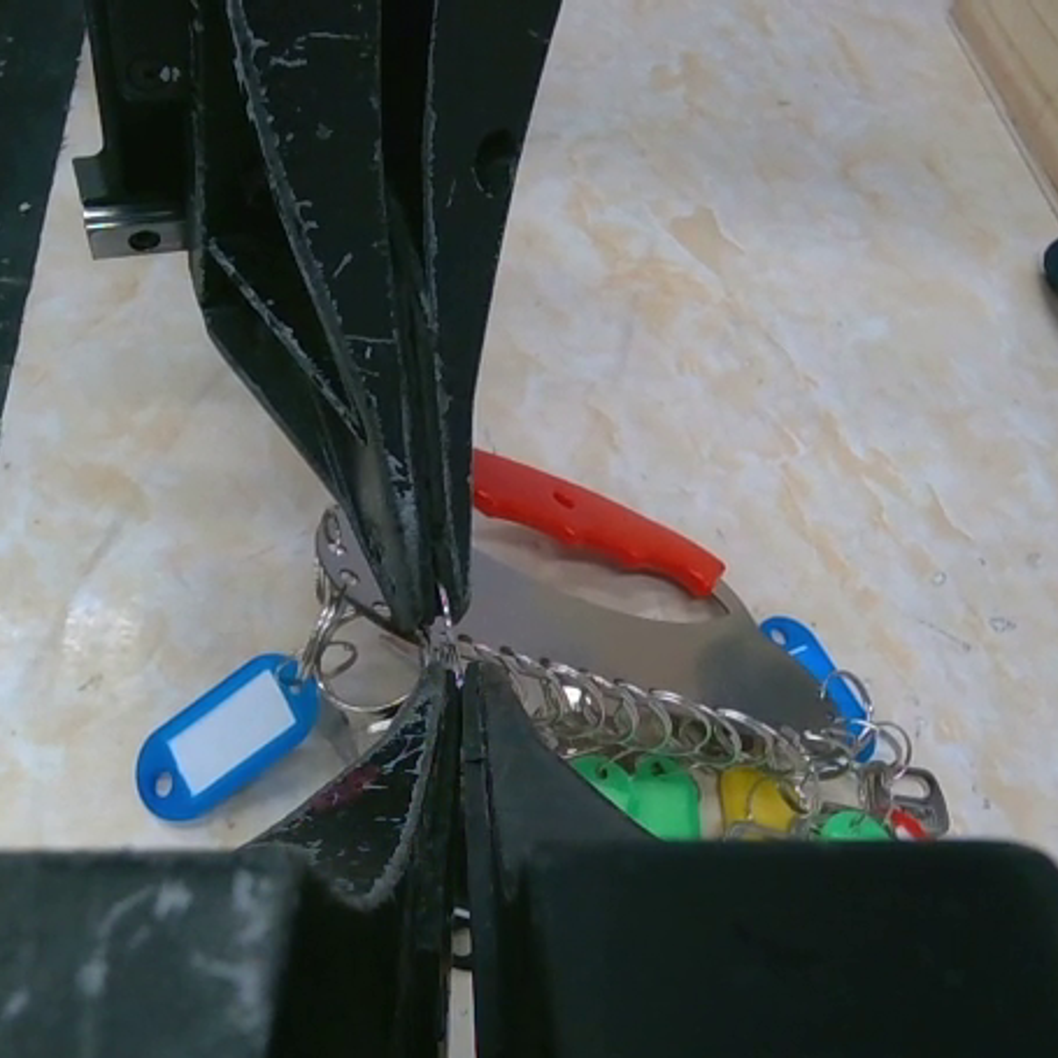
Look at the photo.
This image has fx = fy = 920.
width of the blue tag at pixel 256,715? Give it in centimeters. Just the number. 2.2
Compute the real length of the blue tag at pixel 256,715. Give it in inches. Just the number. 1.7
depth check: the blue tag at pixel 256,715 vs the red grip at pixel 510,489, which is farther red grip
